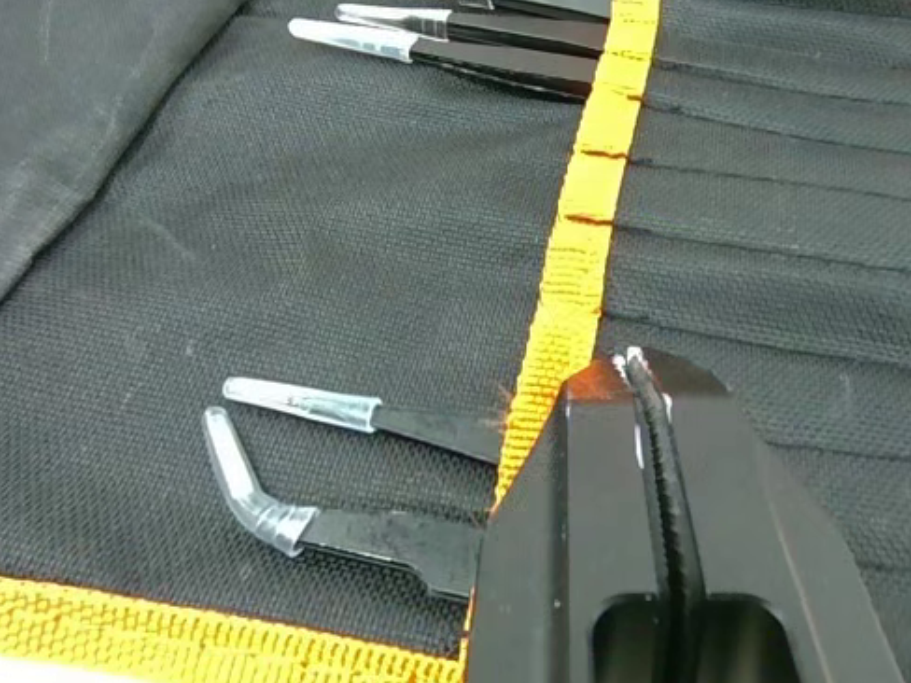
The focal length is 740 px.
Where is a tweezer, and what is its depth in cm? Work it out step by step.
Location: (572, 38)
Endpoints: (336, 11), (603, 41)
Apparent size = √((603 − 336)² + (41 − 11)²) = 269 px
Physical size ≈ 5.8 cm
Depth = focal length × physical size ÷ apparent size = 740 × 5.8 ÷ 269 = 16.0 cm
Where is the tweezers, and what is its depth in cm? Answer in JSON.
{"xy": [585, 0], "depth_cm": 15.3}
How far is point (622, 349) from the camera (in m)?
0.112
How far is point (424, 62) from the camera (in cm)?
14.6
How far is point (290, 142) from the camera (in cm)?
14.2
